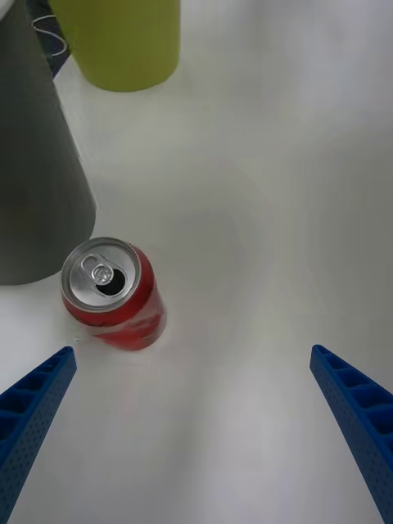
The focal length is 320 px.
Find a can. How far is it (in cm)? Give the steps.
Pixel: (118, 293)
Endpoints: (67, 309), (155, 282)
Apparent size = sqrt((155 - 67)**2 + (309 - 282)**2) = 92 px
Actual size ~ 6.1 cm
Distance from the camera = focal length * actual size / apparent size = 320 * 6.1 / 92 = 21.2 cm
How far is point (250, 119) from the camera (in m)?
0.447
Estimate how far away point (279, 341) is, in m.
0.316
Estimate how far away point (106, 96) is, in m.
0.471
